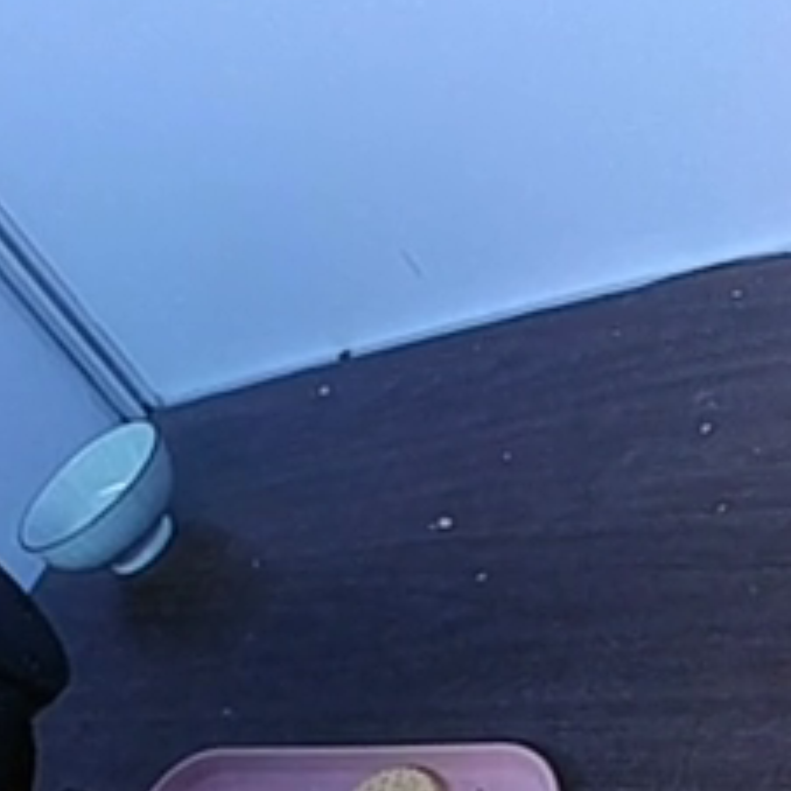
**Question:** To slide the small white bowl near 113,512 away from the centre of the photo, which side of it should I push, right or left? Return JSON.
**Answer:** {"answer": "right"}

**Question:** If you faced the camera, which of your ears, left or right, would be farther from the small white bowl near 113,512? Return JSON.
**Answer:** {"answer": "left"}

